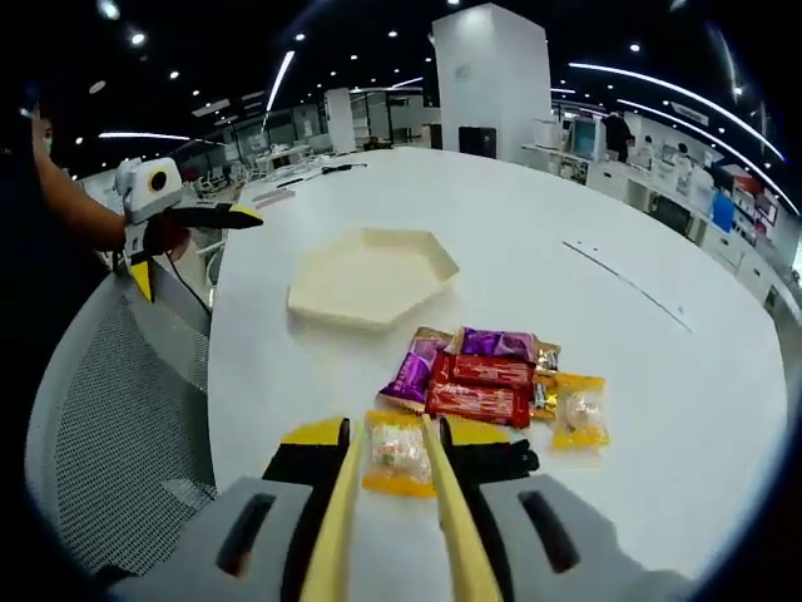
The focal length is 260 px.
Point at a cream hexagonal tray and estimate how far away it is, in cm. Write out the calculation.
Position in the image: (371, 275)
Opposite edges: (296, 274), (447, 281)
Apparent size = √((447 − 296)² + (281 − 274)²) = 151 px
True size ≈ 19.4 cm
Depth = focal length × true size ÷ apparent size = 260 × 19.4 ÷ 151 = 33.4 cm
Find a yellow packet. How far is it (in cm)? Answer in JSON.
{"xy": [399, 469], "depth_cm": 15.0}
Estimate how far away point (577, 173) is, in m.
2.507
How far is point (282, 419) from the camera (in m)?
0.200
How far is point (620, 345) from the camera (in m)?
0.216
